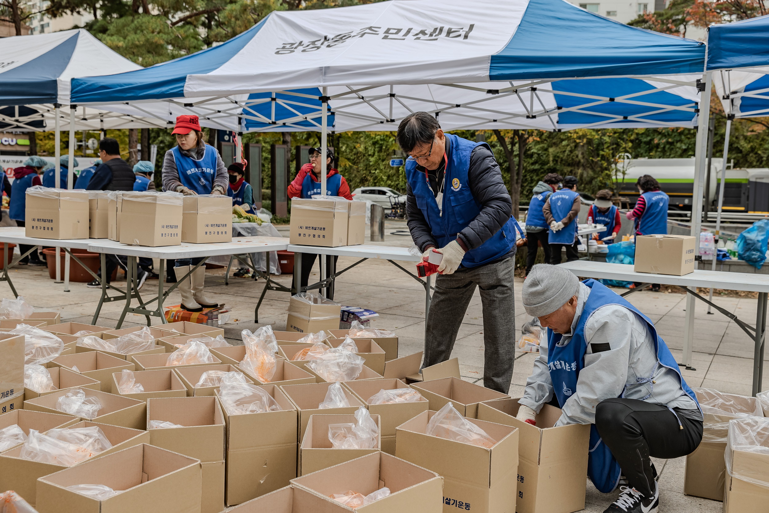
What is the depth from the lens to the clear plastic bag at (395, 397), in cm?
268.4
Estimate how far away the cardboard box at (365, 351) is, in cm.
345.9
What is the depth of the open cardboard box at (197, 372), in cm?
278.1
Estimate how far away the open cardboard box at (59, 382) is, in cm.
272.1
